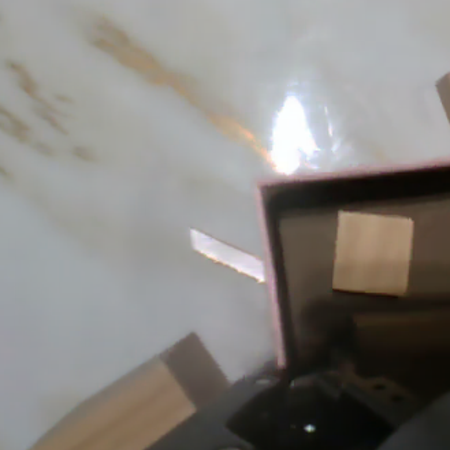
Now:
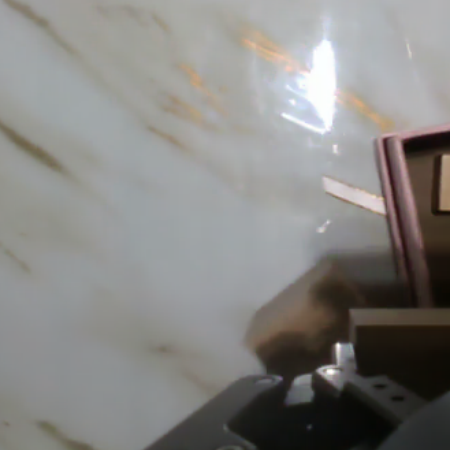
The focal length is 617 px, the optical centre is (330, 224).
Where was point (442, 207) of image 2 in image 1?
[336, 282]
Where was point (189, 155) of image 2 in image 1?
[14, 187]
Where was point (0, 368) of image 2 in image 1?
out of view
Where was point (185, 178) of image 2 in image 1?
[6, 217]
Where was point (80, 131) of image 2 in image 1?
out of view
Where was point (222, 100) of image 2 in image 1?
[65, 118]
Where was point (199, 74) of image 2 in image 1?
[37, 82]
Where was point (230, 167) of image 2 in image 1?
[69, 207]
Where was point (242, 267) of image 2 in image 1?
[73, 343]
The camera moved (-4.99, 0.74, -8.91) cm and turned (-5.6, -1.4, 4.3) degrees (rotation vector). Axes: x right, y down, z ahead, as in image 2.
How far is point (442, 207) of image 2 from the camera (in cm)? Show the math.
Same point in image 1: (336, 282)
Lens distortion: small
With the camera's turn undone = (336, 282) rotated by (5.6, 1.4, -4.3) degrees = (353, 220)
Shift in x = 353 - 442 = -89 px
Pixels from centre = 353 - 330 = 23 px
Depth = (focal length * move right - pixels from centre * move ahead) / shift = (617 * (-4.99) - 23 * (-8.91)) / (-89) = (-3078.83 - (-204.93)) / (-89) = -2873.9 / (-89) = 32.3 cm
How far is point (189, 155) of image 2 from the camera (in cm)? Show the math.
Same point in image 1: (14, 187)
Lens distortion: small
With the camera's turn undone = (14, 187) rotated by (5.6, 1.4, -4.3) degrees = (26, 150)
Shift in x = 26 - 189 = -163 px
Pixels from centre = 26 - 330 = -304 px
Depth = (focal length * move right - pixels from centre * move ahead) / shift = (617 * (-4.99) - (-304) * (-8.91)) / (-163) = (-3078.83 - 2708.64) / (-163) = -5787.47 / (-163) = 35.5 cm
